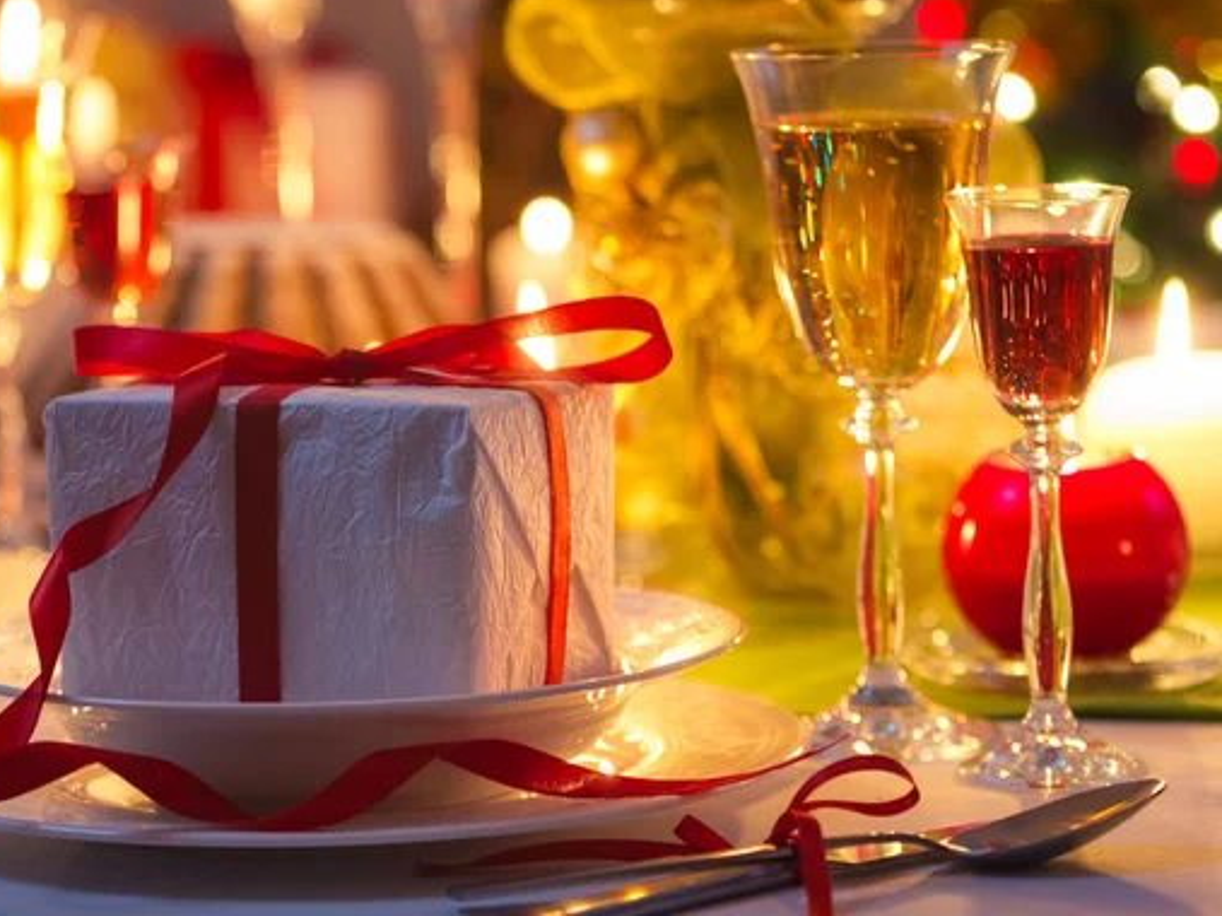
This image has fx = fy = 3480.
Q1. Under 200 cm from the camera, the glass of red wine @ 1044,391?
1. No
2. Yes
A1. 2. Yes

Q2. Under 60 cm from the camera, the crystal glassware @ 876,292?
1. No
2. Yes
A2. 1. No

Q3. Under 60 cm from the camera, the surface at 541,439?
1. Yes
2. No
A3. 2. No

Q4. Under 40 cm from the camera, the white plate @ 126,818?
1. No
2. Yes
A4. 1. No

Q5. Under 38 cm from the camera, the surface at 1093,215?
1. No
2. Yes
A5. 1. No

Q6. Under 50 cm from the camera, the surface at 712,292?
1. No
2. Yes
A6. 1. No

